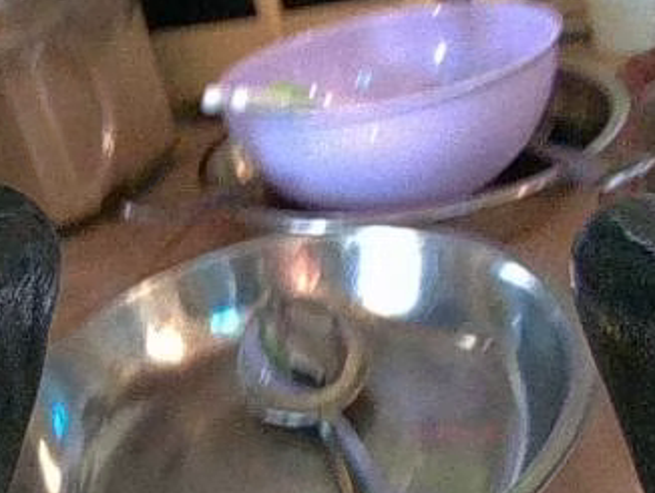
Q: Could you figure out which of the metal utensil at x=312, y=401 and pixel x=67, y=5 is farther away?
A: pixel x=67, y=5
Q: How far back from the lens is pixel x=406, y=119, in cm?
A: approximately 28.1 cm
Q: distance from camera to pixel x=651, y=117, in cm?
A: approximately 43.7 cm
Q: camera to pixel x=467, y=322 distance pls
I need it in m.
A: approximately 0.244 m
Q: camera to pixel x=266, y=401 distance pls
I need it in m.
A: approximately 0.239 m
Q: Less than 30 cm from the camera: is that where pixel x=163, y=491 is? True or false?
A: true
